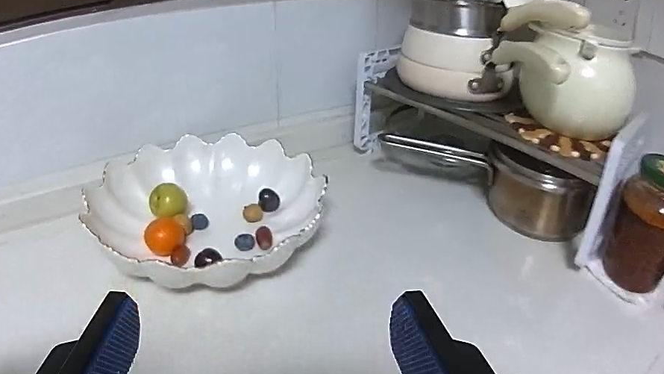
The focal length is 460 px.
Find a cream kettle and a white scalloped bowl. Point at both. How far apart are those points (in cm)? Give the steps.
Cream kettle: at (575, 72), depth ≈ 42.2 cm
White scalloped bowl: at (222, 174), depth ≈ 62.2 cm
Gap in the image plane ≈ 42.1 cm
Depth gap = 62.2 - 42.2 = 20.0 cm
Distance = √(gap in the image plane² + depth gap²) = √(42.1² + 20.0²) = 46.6 cm
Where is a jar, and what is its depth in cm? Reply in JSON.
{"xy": [658, 211], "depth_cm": 36.1}
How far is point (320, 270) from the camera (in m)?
0.491
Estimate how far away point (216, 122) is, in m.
0.662
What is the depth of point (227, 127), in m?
0.672
